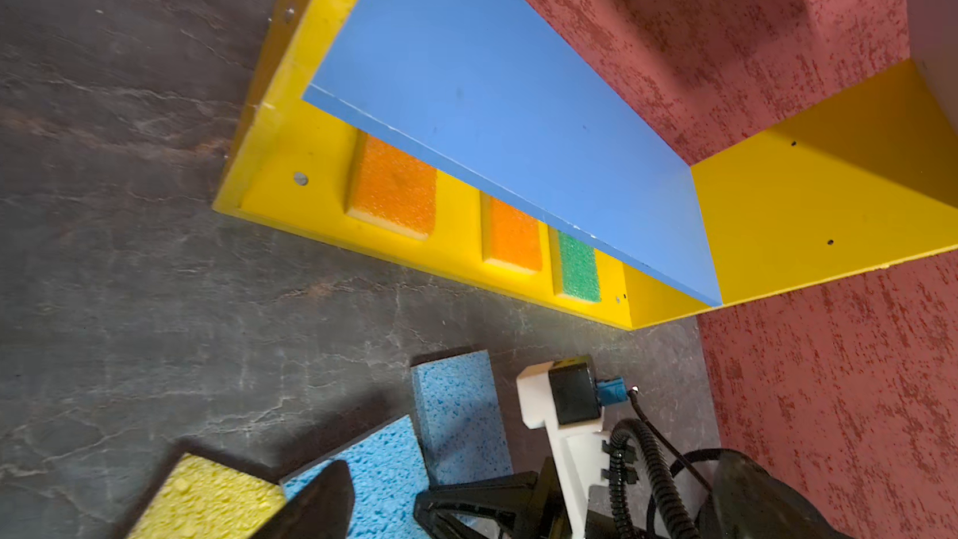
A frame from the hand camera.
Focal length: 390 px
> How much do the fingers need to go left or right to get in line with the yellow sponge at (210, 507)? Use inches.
6.5 inches left
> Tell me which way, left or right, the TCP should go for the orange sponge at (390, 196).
Left
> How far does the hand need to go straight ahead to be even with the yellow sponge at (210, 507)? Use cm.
About 6.5 centimeters
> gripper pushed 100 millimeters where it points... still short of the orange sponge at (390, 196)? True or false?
True
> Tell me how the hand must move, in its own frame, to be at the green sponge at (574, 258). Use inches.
2.2 inches right, 5.2 inches down and 14.7 inches forward
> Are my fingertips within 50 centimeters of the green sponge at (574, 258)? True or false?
True
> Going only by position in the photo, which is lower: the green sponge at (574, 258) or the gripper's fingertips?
The gripper's fingertips
